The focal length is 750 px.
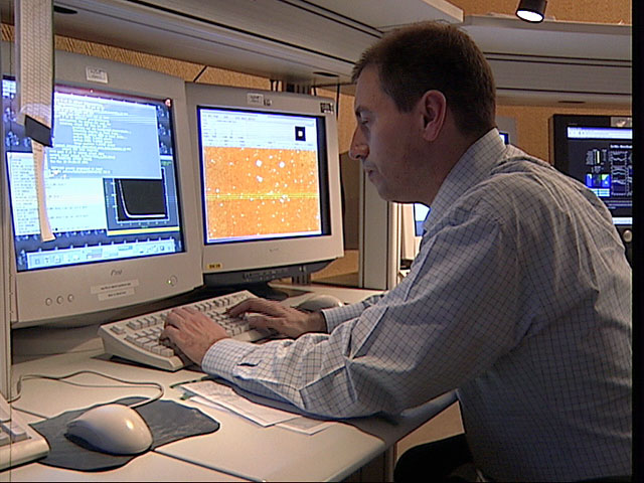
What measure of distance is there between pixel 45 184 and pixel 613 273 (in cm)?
83

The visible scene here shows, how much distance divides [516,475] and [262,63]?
3.55 feet

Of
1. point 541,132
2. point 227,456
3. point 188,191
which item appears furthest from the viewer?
point 541,132

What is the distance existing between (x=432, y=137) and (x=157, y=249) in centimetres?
53

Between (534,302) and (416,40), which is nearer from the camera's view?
(534,302)

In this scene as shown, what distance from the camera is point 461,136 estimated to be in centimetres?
116

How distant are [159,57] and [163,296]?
0.64 metres

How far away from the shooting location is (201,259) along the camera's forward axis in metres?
1.50

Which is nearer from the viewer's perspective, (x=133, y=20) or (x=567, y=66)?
(x=133, y=20)

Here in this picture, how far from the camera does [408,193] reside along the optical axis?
4.08 feet

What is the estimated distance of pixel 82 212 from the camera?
3.95 feet

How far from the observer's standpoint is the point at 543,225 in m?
0.96

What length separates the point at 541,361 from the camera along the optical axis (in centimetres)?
97

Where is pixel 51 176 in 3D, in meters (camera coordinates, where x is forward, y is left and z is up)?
(1.16, 0.41, 0.10)

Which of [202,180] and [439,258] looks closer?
[439,258]

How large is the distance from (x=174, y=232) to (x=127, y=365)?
0.33 m

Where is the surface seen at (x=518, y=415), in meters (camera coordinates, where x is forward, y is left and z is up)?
(1.01, -0.26, -0.23)

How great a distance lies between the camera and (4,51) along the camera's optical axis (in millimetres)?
1066

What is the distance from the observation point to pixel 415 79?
3.80ft

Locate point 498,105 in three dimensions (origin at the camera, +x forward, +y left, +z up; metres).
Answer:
(2.50, -0.58, 0.45)

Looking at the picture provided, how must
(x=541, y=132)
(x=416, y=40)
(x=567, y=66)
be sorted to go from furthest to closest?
(x=541, y=132), (x=567, y=66), (x=416, y=40)

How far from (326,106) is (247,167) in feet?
1.02

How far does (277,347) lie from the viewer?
1057 mm
